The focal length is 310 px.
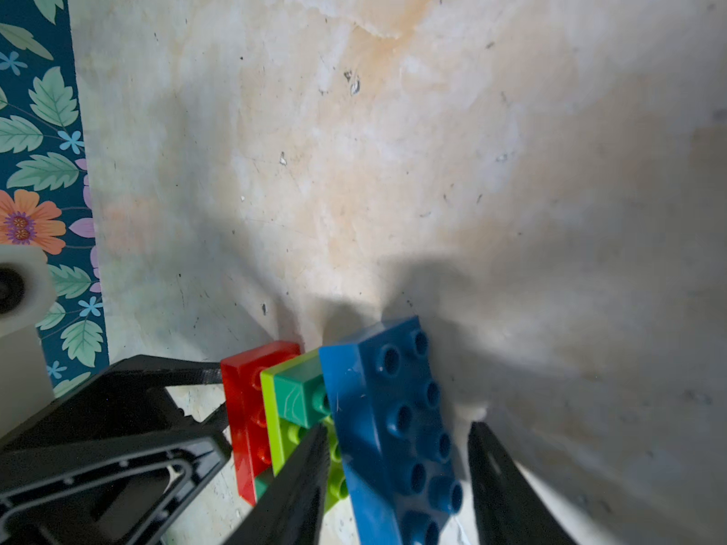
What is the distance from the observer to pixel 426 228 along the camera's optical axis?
10.4cm

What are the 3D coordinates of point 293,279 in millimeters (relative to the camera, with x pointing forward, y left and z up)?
(161, 35, -3)

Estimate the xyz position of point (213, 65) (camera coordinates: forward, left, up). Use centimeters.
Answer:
(19.5, 9.2, 12.0)

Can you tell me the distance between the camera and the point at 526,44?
0.077 metres

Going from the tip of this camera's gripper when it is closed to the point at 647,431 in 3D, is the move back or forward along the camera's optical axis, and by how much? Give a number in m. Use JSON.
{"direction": "back", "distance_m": 0.027}

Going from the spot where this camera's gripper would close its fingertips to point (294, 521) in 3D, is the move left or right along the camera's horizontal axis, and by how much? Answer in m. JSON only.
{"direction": "left", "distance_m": 0.025}

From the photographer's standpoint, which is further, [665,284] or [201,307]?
[201,307]

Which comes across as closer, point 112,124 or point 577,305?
point 577,305

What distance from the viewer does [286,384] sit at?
11.7 cm

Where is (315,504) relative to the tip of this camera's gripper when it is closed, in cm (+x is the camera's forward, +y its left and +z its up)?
(-0.8, 2.2, -1.2)

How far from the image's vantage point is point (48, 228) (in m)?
0.519

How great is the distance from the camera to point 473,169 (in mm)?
90

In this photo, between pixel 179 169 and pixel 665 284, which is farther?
pixel 179 169

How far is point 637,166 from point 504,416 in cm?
7.3

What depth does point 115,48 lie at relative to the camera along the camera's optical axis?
0.332m

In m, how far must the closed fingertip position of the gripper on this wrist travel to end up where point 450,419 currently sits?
0.024

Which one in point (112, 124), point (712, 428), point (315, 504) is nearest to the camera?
point (712, 428)

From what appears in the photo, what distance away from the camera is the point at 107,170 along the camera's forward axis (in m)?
0.409

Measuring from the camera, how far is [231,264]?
20.6 centimetres

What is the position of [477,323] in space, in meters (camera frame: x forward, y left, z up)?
(0.095, -0.037, -0.015)

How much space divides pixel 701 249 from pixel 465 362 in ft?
0.212

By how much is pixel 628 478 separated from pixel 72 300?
72.4 centimetres

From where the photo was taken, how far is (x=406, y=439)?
3.60 inches

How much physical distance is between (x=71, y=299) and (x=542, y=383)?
0.704 m

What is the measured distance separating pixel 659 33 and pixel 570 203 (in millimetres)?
36

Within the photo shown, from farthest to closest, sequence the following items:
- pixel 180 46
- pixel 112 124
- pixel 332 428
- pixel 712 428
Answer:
1. pixel 112 124
2. pixel 180 46
3. pixel 332 428
4. pixel 712 428

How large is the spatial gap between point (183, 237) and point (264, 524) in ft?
0.797
